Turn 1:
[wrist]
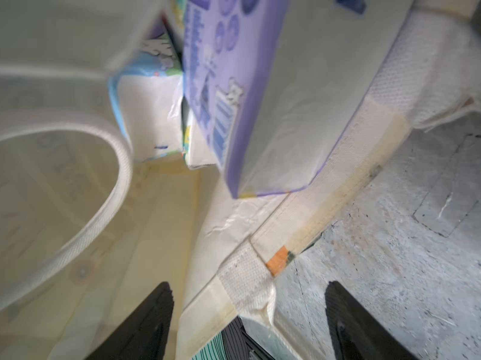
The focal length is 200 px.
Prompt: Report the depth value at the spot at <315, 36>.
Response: About 6.8 centimeters

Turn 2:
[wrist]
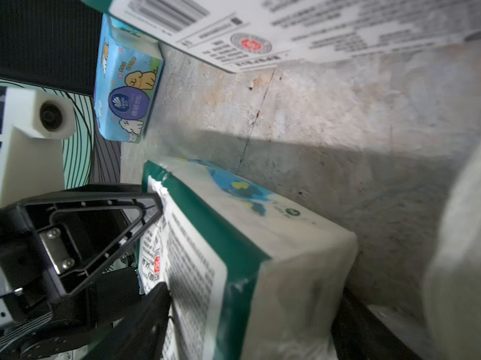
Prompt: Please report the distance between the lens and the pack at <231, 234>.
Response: About 7.3 centimeters

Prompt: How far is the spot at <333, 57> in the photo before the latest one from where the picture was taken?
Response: About 7.5 centimeters

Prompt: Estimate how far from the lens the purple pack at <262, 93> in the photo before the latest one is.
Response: About 7.5 centimeters

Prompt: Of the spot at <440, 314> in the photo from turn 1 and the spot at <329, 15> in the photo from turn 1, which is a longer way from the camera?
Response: The spot at <440, 314> in the photo from turn 1

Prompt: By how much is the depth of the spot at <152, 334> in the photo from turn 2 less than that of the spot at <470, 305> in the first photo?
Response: 2.5 centimeters

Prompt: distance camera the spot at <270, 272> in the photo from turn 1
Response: About 14.6 centimeters

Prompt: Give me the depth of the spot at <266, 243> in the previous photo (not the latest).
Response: About 14.8 centimeters

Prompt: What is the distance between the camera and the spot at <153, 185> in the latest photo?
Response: About 15.1 centimeters

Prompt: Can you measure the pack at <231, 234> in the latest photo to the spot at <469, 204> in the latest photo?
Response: About 7.7 centimeters

